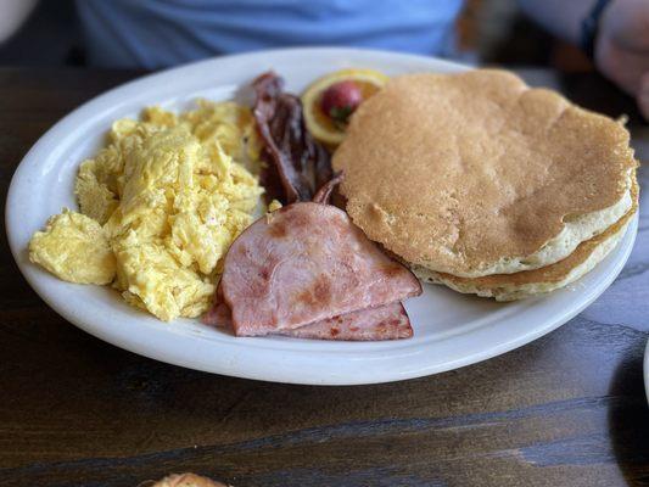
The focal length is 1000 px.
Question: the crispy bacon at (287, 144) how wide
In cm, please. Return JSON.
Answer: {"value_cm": 2.9}

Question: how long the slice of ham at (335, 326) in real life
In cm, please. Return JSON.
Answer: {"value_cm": 9.3}

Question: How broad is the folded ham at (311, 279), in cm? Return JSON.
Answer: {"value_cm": 9.0}

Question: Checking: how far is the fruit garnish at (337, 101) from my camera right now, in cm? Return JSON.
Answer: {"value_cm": 56.8}

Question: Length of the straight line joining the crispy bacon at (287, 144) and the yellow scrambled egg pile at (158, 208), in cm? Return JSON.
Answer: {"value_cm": 10.7}

